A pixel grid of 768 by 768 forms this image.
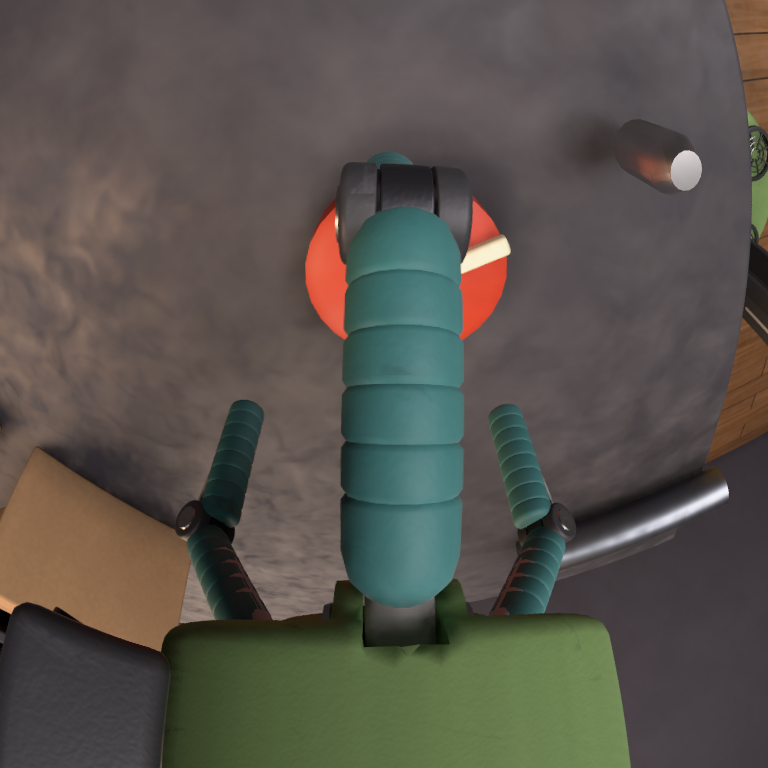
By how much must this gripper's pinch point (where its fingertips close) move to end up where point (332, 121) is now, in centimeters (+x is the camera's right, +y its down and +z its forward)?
(-2.0, -9.8, 0.8)

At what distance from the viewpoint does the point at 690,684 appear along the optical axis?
1144 mm

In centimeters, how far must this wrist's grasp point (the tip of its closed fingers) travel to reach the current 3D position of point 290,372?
11.9

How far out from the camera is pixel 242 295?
0.647ft

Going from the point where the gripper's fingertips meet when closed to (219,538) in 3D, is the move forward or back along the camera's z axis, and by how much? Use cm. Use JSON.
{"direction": "back", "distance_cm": 2.6}

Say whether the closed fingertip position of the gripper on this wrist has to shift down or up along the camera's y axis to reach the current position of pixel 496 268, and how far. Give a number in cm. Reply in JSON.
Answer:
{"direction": "up", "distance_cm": 4.1}

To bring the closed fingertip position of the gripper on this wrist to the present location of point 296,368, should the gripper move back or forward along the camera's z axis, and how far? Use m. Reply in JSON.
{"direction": "forward", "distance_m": 0.103}

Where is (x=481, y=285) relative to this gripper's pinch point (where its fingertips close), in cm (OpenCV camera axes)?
(4.5, -3.4, 4.2)

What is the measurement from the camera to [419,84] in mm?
128

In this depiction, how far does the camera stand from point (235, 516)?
0.372 feet

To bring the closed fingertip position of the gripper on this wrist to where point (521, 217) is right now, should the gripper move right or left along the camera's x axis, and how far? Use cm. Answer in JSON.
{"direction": "right", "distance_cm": 6.7}

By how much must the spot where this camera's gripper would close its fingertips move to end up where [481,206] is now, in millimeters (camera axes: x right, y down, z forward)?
(44, -67, 28)

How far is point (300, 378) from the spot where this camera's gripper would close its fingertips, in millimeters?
120

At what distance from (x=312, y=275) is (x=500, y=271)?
84mm

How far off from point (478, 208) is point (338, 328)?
86 mm

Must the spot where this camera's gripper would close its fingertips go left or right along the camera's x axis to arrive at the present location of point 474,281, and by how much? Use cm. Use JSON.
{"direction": "right", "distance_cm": 4.2}

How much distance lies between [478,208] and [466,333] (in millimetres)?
65

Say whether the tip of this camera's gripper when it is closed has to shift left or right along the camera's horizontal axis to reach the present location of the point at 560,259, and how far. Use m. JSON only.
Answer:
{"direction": "right", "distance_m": 0.093}

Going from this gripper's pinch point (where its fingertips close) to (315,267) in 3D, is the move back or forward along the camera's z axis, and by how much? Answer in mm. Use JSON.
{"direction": "forward", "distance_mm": 35}

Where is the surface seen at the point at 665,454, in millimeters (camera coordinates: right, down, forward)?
(279, 70, 322)
